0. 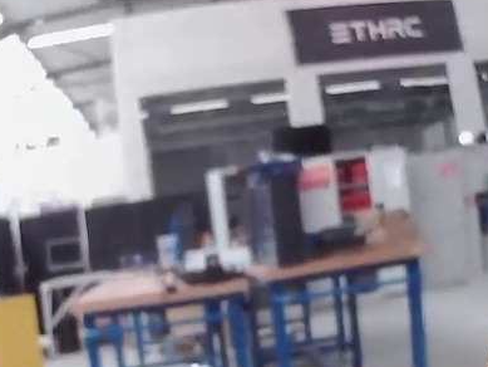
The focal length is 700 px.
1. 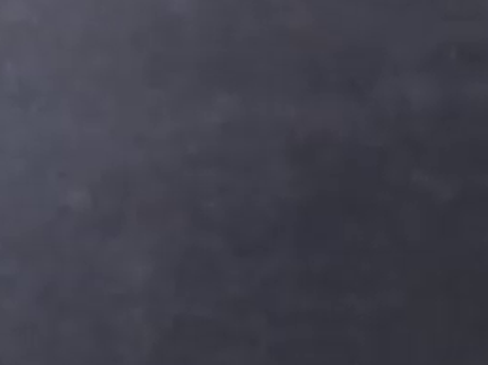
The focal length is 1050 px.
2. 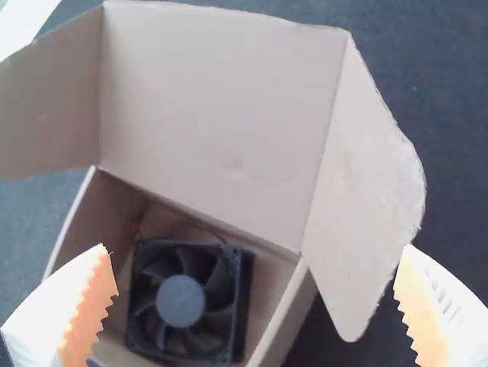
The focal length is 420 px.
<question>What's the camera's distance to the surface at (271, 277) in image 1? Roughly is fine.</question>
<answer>Its depth is about 0.4 m.</answer>
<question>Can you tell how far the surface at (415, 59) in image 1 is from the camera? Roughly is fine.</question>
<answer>Roughly 0.6 m from the viewpoint.</answer>
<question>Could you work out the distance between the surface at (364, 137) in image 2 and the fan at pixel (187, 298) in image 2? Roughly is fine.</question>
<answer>About 0.2 m apart.</answer>
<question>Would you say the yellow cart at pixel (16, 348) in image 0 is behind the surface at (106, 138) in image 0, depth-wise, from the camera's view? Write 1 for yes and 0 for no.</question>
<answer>0</answer>
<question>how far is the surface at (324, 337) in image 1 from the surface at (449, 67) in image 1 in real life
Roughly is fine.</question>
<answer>About 0.2 m apart.</answer>
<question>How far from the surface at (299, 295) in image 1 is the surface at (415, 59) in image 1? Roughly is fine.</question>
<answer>I'd say 0.2 m.</answer>
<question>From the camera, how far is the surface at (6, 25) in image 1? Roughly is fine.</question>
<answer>Roughly 0.6 m.</answer>
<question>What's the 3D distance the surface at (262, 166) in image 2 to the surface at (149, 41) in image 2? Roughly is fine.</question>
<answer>About 0.1 m apart.</answer>
